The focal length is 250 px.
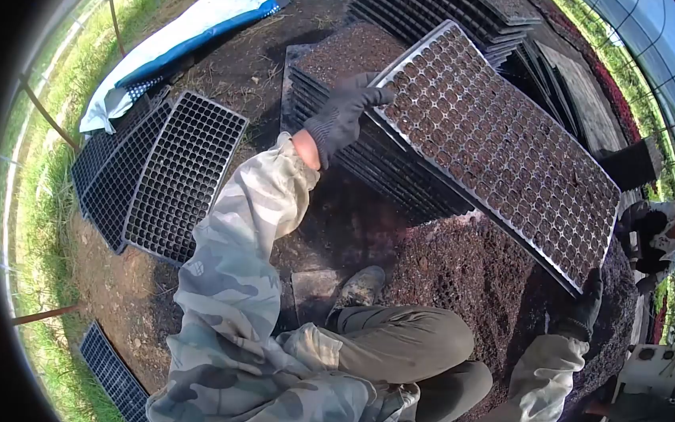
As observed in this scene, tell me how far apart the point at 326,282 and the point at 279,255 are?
0.529 ft

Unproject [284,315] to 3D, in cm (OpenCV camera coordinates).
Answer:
(-17.1, 31.8, 69.1)

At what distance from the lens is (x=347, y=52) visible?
0.498 metres

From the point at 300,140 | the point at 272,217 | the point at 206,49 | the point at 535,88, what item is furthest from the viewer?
the point at 206,49

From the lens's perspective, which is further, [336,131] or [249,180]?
[336,131]

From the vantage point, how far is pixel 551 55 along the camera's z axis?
117.4 centimetres

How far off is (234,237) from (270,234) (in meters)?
0.043

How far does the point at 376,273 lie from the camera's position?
26.44 inches

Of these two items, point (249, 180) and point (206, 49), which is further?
point (206, 49)

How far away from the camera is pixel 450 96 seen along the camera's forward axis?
33.4cm

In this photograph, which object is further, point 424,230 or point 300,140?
point 424,230

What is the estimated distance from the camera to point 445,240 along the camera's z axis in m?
0.748

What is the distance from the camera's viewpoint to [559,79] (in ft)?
2.937

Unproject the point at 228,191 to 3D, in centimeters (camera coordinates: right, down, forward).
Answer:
(-13.7, -2.4, 28.3)

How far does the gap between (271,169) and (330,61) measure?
15.04 inches

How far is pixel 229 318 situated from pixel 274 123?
789 mm

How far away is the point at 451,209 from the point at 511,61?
92.9cm

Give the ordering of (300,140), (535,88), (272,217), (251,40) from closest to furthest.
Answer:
1. (272,217)
2. (300,140)
3. (535,88)
4. (251,40)

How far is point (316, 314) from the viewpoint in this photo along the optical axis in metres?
0.685

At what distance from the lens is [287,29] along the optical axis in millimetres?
953

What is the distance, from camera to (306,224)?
2.448 feet

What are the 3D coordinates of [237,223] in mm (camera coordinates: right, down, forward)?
(-116, 14, 265)

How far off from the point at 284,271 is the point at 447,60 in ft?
2.222
